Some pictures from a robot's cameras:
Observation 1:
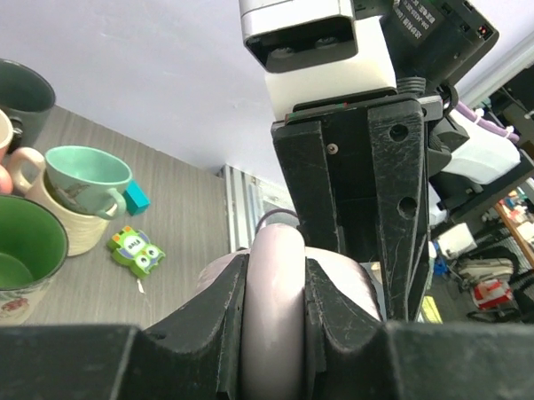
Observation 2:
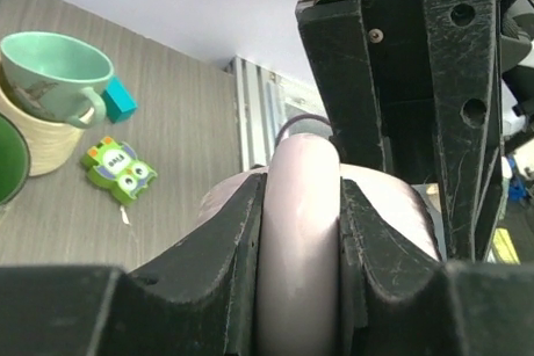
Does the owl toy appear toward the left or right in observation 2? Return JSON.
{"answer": "left"}
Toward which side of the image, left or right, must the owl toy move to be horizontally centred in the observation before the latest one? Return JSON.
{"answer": "right"}
